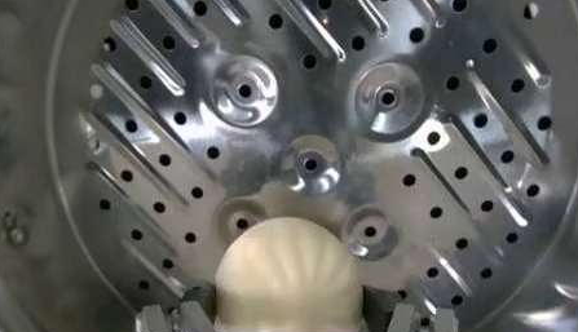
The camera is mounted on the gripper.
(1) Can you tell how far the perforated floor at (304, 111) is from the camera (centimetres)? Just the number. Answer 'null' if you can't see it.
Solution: 22.1
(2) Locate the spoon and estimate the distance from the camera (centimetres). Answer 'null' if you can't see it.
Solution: null
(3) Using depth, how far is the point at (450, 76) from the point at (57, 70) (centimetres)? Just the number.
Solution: 19.7
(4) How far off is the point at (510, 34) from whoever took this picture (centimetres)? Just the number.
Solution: 21.0
